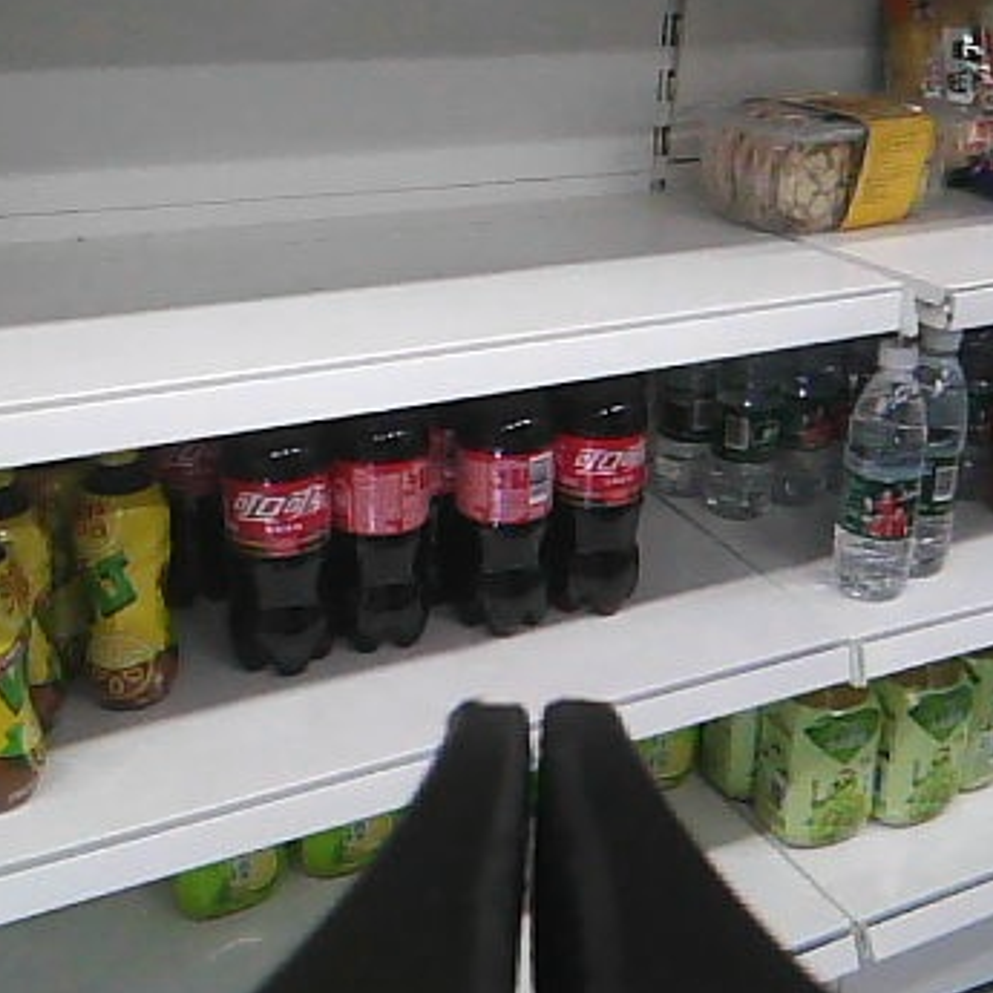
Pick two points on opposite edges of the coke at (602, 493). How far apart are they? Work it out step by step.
Physical span ~ 7.0 cm
Endpoints: (557, 491), (643, 496)
Span in pixels = sqrt((643 - 557)**2 + (496 - 491)**2) = 86 px
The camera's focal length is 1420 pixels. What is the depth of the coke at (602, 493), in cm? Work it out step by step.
Depth = focal length * physical span / span in pixels = 1420 * 7.0 / 86 = 115.6 cm
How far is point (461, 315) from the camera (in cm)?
93.5
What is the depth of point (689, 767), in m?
1.36
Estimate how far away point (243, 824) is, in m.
0.93
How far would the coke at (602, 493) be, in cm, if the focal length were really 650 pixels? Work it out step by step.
Depth = focal length * physical span / span in pixels = 650 * 7.0 / 86 = 52.9 cm
